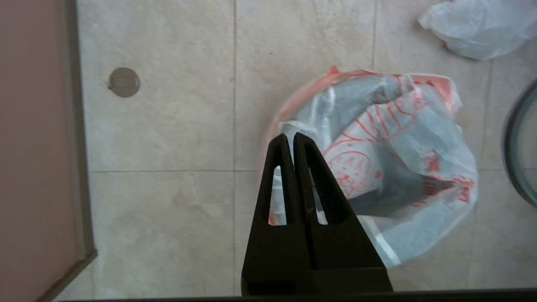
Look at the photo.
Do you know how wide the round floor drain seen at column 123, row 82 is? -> 6.3 cm
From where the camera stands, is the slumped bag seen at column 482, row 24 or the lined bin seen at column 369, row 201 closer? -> The lined bin
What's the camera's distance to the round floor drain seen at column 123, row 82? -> 55.9 cm
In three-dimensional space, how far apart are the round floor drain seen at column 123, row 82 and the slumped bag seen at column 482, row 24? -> 74.1 cm
